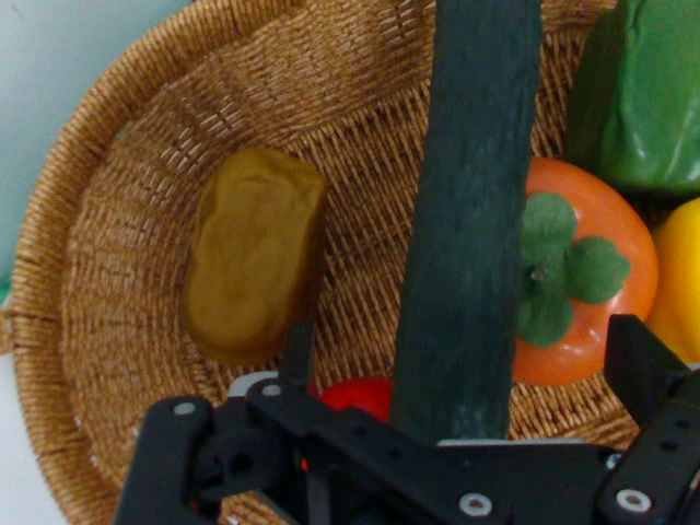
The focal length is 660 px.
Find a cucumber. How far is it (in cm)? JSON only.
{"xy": [455, 336], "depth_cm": 20.1}
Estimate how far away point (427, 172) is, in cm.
21.8
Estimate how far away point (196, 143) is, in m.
0.306
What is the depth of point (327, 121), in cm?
31.4
